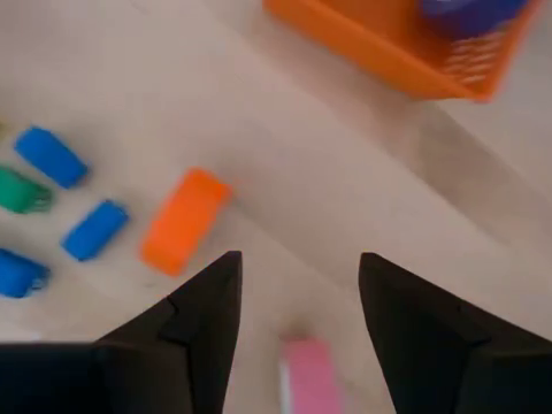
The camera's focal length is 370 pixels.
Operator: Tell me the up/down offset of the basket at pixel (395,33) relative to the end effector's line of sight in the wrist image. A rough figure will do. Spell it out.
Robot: Up by seventy-seven millimetres
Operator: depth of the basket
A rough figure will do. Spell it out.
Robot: Two hundred fifty-three millimetres
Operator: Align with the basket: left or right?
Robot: Right
